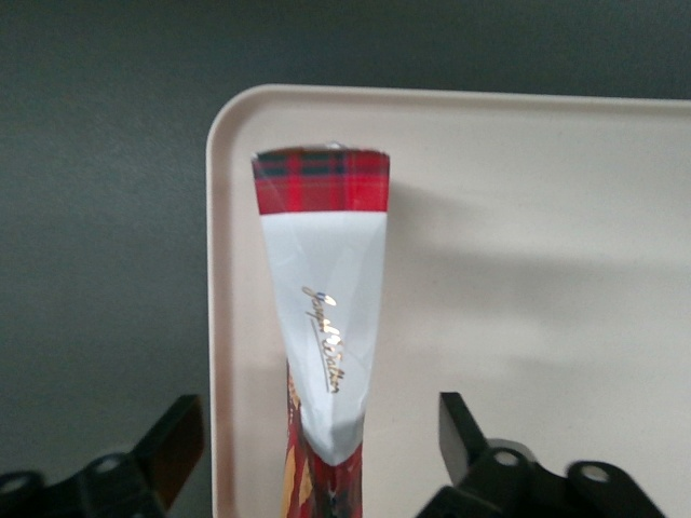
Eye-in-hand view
Input: What is the depth value of the spot at [332, 118] in millimeters? Answer in JSON.
Output: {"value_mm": 216}
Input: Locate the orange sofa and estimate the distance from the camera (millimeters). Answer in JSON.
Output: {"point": null, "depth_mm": null}
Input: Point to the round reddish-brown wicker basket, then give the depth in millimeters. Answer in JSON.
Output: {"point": null, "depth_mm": null}
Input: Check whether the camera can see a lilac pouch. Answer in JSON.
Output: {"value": false}
Input: Can the camera see the pale cream tray right now? Answer in JSON.
Output: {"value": true}
Input: The spot at [578, 87] to the spot at [379, 134], how far in millimeters? Answer in JSON.
Output: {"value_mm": 108}
